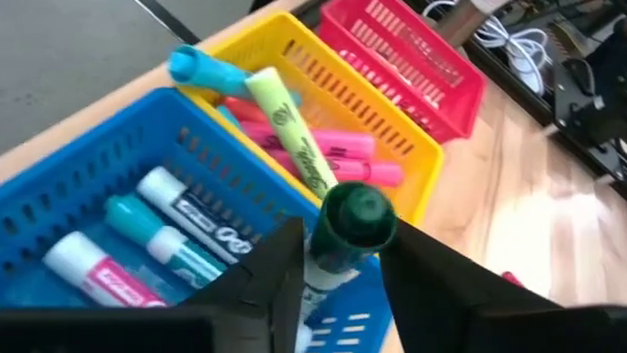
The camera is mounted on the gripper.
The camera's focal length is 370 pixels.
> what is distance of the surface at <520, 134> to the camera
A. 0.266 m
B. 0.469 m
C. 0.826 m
B.
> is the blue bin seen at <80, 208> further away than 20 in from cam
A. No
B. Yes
A.
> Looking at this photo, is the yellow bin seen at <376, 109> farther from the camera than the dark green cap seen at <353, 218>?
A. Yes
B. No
A.
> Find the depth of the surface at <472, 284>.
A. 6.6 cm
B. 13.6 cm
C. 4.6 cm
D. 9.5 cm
A.
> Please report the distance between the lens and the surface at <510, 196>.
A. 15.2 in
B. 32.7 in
A.
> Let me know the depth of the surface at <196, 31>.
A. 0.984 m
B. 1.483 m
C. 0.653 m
B.
